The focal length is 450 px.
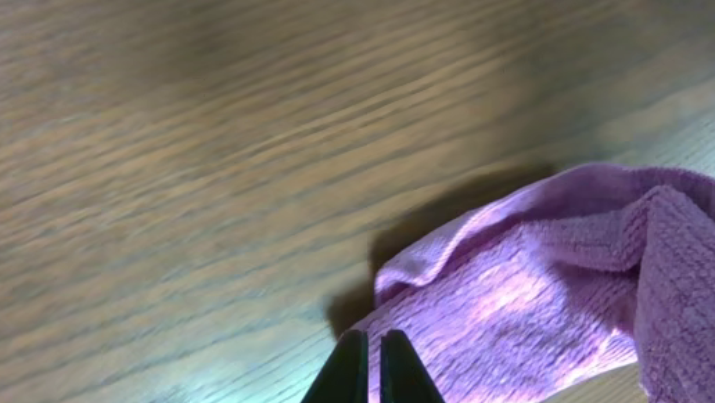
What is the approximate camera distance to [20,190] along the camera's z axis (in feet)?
0.631

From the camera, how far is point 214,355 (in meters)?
0.210

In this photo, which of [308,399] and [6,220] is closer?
[308,399]

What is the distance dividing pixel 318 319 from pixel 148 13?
161mm

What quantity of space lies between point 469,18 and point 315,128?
10.0 centimetres

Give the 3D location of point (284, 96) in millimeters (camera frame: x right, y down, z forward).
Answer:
(-34, -50, 214)

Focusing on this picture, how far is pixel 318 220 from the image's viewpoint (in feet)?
0.716

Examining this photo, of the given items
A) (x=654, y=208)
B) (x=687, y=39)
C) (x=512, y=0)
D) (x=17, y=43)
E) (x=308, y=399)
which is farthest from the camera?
(x=687, y=39)

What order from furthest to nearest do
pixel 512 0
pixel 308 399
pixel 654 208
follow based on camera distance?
pixel 512 0 → pixel 654 208 → pixel 308 399

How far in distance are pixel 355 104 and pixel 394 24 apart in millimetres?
46

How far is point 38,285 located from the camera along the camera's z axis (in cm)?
19.5

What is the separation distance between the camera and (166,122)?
203 millimetres

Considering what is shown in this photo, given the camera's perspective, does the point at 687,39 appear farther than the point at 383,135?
Yes

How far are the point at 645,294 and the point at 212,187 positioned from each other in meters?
0.178

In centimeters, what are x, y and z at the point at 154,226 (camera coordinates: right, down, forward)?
(-9.1, 1.1, 20.4)

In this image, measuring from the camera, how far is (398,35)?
0.224m

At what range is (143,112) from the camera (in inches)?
7.93

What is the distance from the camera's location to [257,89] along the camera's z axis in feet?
0.692

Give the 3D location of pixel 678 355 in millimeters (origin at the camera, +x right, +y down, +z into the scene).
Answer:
(94, 45, 130)

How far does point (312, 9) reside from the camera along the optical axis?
0.706 feet

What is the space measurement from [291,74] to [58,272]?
13.4cm

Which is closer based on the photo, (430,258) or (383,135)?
(430,258)

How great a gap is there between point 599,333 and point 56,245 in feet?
0.786
